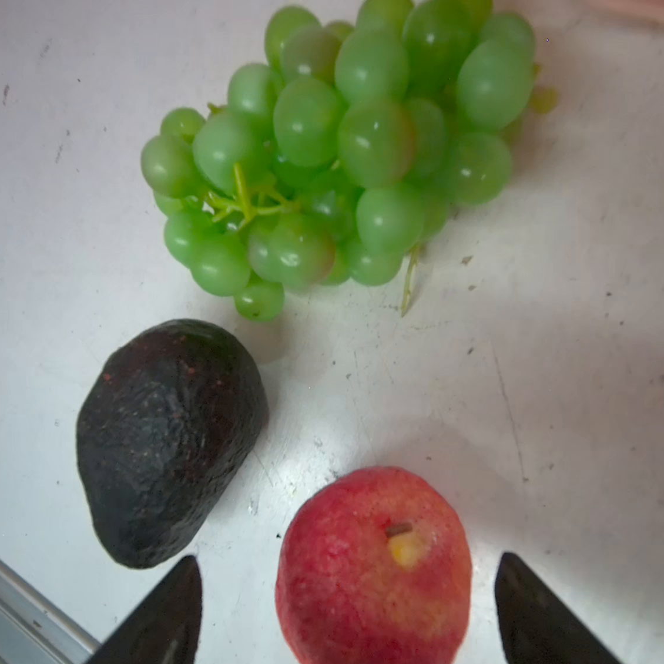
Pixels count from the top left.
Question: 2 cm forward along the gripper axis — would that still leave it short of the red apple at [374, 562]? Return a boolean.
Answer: false

